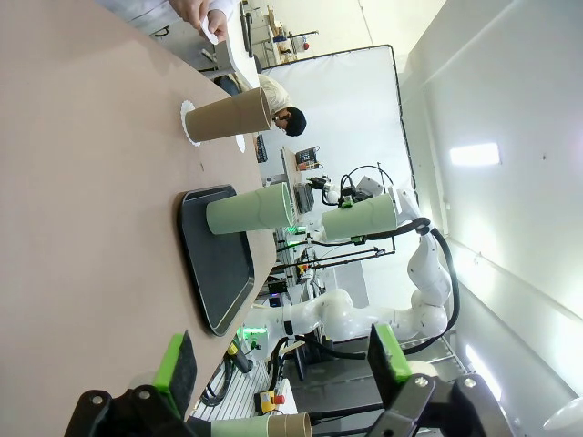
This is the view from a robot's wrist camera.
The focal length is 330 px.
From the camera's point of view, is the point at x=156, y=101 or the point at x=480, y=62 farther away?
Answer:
point at x=480, y=62
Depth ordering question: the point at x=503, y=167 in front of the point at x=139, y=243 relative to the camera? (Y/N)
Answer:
N
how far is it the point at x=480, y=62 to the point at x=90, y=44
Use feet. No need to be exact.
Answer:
10
